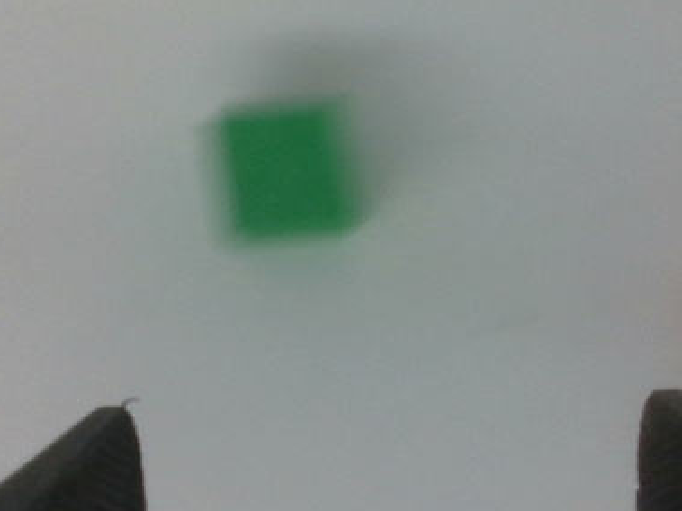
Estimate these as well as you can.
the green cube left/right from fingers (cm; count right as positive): -3.4
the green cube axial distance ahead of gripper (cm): 19.9
